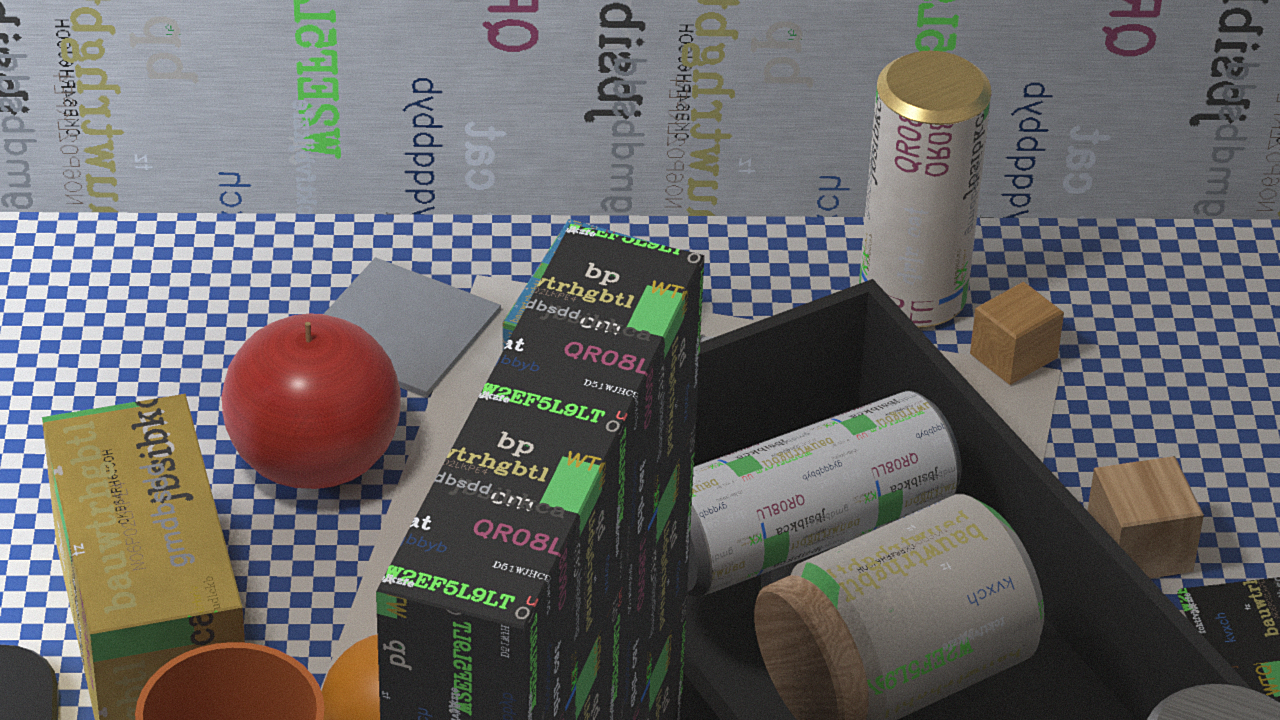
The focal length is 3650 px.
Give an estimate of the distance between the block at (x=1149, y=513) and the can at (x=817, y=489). Looks like 16 cm.
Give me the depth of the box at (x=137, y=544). About 153 cm.
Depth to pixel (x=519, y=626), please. The camera is 119 cm from pixel (x=519, y=626).
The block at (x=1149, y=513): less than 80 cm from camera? Nope.
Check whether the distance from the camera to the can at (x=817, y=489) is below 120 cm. Nope.
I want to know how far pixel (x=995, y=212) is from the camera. The depth is 211 cm.
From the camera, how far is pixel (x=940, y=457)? Looks like 158 cm.
